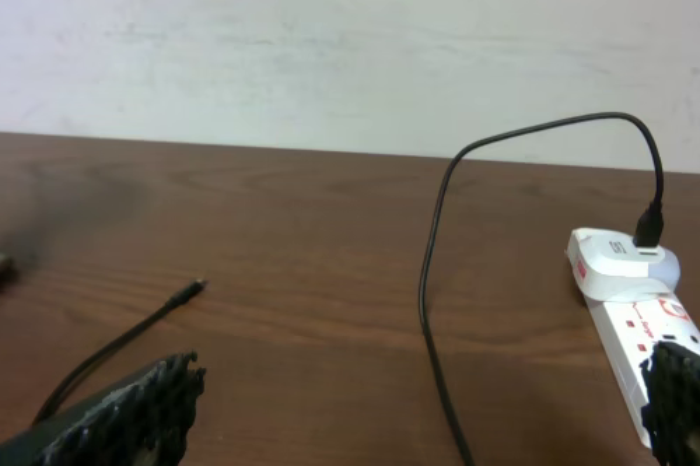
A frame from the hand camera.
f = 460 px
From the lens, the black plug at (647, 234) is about 346 mm away.
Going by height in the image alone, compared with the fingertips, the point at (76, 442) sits lower.
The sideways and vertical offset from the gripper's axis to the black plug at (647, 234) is 181 mm right and 77 mm down.
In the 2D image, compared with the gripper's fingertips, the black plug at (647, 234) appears higher.
